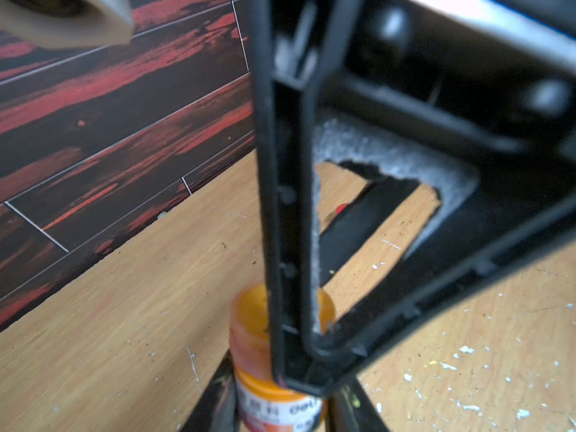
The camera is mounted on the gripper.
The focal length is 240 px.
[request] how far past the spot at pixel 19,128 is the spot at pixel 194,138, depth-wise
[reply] Around 17.9 centimetres.
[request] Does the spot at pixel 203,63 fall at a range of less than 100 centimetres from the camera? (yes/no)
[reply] Yes.
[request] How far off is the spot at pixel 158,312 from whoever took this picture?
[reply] Around 31.6 centimetres.
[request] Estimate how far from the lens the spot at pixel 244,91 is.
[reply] Around 51.7 centimetres.
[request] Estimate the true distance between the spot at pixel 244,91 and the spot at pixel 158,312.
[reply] Around 43.0 centimetres.
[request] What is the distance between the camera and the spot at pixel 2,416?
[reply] Around 26.0 centimetres.
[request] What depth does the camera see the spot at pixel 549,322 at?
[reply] Around 23.6 centimetres.
